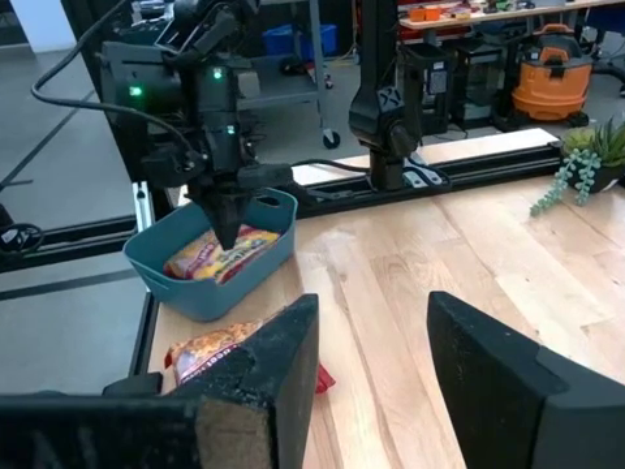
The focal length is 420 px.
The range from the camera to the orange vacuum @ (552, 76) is 2.64 m.
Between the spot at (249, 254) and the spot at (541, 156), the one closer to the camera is the spot at (249, 254).
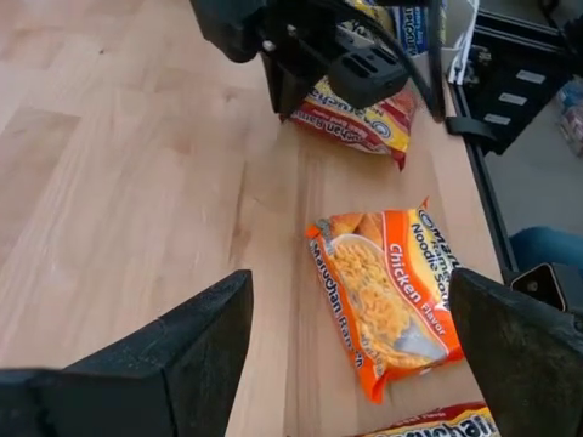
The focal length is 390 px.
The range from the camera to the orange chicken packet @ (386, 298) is 0.26 m.
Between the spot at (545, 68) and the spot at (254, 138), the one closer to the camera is the spot at (254, 138).
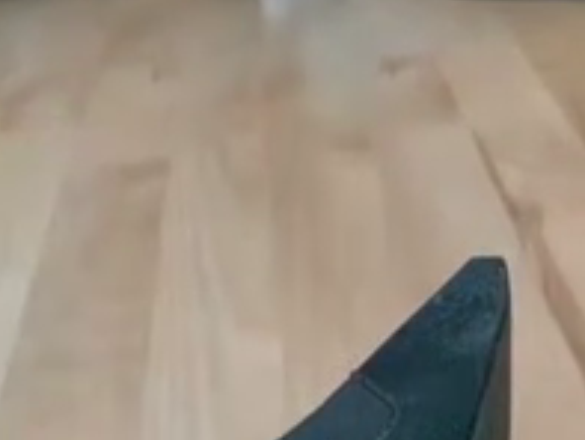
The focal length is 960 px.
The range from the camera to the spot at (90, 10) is 0.66 m.
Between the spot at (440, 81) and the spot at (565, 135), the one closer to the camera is the spot at (565, 135).
